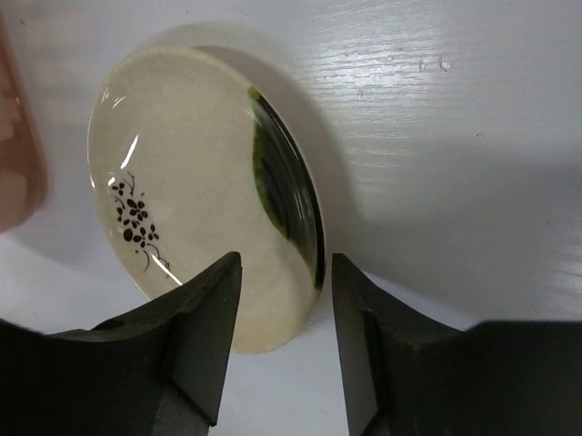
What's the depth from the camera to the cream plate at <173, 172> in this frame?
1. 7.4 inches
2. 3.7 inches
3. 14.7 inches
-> 1
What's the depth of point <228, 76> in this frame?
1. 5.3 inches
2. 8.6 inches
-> 1
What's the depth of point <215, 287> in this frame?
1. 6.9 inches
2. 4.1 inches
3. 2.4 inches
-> 2
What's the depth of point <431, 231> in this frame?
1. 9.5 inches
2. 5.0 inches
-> 2
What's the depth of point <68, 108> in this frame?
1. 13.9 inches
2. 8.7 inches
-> 2
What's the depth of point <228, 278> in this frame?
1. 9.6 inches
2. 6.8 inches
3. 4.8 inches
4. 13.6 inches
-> 3
